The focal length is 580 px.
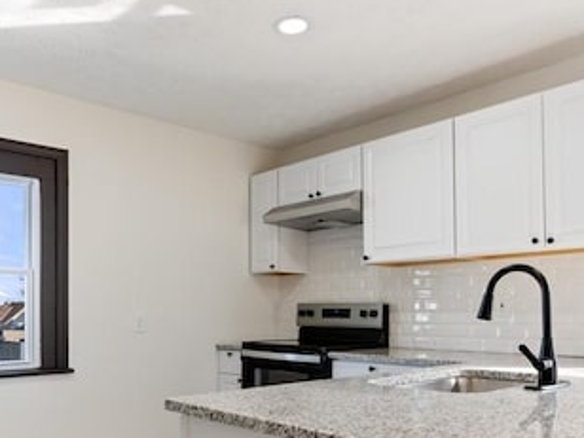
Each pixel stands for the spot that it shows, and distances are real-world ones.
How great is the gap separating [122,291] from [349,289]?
5.07ft

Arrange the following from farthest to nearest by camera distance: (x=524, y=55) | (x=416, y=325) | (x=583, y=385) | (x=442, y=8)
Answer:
(x=416, y=325) → (x=524, y=55) → (x=442, y=8) → (x=583, y=385)

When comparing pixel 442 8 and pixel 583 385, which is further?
pixel 442 8

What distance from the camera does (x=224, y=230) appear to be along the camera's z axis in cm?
424

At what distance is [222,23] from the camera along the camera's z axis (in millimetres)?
2631

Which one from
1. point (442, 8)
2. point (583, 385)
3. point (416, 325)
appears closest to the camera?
point (583, 385)

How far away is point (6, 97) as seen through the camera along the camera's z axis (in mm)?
3204

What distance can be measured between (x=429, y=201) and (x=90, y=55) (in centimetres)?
193

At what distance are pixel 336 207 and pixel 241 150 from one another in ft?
3.65

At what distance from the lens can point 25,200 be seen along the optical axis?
130 inches

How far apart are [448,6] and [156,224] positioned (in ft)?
7.12

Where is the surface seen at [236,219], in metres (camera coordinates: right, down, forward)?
(-0.43, 0.01, 4.33)

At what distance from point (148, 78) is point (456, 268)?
2042 millimetres

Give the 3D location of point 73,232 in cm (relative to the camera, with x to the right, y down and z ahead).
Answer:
(-131, 8, 339)

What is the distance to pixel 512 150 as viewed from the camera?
3.01m

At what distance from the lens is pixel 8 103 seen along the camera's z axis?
3211mm

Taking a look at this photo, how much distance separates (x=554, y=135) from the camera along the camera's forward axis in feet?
9.43

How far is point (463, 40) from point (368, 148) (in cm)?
92

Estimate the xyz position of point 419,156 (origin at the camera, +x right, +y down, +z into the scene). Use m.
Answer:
(0.70, -0.33, 3.39)

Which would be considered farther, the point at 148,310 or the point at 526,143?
the point at 148,310

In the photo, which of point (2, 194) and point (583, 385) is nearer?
point (583, 385)

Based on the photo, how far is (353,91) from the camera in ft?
11.5

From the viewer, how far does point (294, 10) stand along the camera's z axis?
2.55 meters
